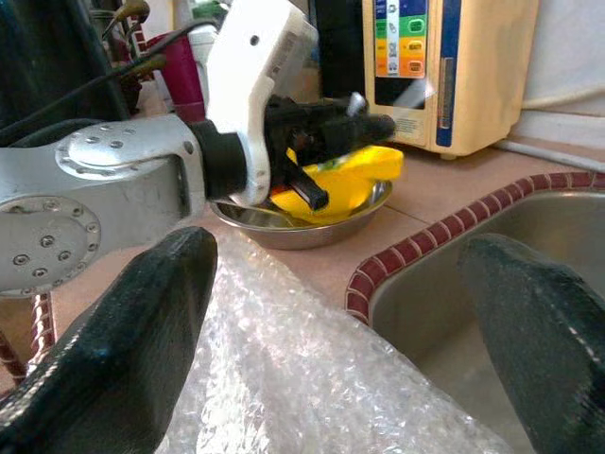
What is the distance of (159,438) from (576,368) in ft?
0.240

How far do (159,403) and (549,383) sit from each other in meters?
0.070

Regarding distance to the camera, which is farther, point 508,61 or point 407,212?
point 508,61

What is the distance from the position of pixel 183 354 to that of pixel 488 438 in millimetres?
107

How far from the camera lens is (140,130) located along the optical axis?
7.20 inches

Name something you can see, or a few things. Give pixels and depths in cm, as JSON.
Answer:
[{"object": "shallow steel dish", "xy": [304, 230], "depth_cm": 28.6}]

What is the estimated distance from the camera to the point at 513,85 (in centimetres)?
41.2

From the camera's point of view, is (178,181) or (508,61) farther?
(508,61)

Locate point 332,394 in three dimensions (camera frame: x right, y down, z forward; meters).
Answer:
(0.011, 0.060, 0.132)

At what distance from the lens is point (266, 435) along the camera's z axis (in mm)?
124

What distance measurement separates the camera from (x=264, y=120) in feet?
0.648

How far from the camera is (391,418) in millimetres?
126

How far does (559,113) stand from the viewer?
0.447 metres

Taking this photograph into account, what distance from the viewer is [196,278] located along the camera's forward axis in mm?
85

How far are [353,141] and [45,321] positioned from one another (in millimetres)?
245

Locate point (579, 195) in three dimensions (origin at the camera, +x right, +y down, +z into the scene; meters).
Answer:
(0.272, -0.026, 0.368)

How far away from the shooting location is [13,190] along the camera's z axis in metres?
0.145

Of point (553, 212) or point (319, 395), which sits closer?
point (319, 395)
